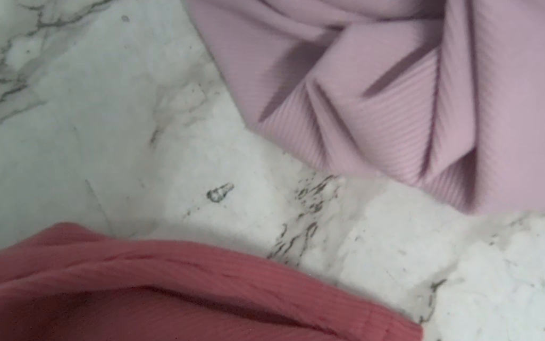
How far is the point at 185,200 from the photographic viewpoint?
118 millimetres

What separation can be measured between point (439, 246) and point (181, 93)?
0.097 m

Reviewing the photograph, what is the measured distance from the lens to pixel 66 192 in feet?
0.404

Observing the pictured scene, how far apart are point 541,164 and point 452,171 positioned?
21mm

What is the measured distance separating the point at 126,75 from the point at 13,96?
39 mm

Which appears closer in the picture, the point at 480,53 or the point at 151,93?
the point at 480,53

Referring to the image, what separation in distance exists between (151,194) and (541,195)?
11.6cm

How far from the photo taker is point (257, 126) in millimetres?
117

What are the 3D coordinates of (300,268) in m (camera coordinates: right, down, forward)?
(0.009, 0.029, 0.108)

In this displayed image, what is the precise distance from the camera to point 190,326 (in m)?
0.092

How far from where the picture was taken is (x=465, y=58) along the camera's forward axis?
8.4 cm

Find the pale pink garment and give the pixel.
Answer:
(497,57)

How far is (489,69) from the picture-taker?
8.2 cm

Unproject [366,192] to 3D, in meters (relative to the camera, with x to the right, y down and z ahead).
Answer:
(0.030, 0.007, 0.112)

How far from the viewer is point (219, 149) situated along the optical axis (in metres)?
0.121

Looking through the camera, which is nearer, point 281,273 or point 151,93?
point 281,273

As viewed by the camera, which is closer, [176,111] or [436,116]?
[436,116]

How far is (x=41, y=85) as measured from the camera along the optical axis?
0.439ft
